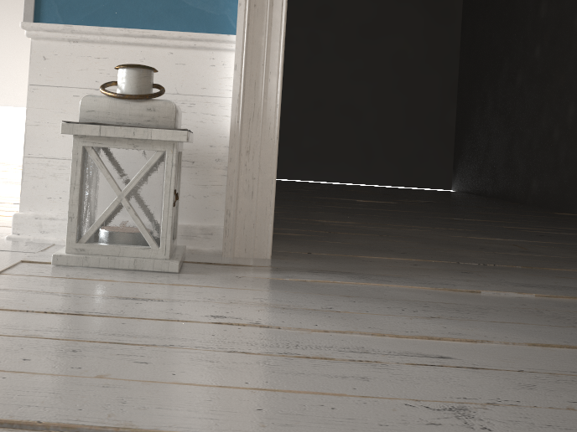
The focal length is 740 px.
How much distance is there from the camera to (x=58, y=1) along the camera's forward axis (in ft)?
6.36

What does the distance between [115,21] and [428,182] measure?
6.50m

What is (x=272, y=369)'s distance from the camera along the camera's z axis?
101cm

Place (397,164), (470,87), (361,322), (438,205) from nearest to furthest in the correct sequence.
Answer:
1. (361,322)
2. (438,205)
3. (470,87)
4. (397,164)

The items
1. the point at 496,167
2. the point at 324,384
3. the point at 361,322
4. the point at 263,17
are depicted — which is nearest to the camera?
the point at 324,384

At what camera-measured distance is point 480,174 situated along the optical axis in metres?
7.21

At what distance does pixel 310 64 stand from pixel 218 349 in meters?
7.11

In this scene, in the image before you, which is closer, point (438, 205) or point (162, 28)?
point (162, 28)

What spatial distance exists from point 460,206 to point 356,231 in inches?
96.6

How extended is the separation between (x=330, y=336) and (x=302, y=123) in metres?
6.88

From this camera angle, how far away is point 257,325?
1236mm

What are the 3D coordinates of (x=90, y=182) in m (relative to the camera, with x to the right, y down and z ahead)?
(-0.46, -0.07, 1.69)

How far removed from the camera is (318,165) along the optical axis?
8045 mm

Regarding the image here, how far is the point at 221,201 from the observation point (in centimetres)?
201

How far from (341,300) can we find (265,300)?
0.53 feet

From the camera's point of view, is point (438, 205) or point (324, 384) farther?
point (438, 205)

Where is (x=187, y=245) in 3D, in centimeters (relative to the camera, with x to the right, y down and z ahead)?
(-27, 8, 200)

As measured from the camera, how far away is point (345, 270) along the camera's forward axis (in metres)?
1.92

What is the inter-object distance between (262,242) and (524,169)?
458 centimetres

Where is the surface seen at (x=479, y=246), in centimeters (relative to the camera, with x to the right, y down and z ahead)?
(67, 10, 270)

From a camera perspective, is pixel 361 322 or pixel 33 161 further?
pixel 33 161

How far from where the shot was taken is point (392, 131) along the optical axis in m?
8.07

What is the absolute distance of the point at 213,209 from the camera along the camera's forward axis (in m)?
2.01
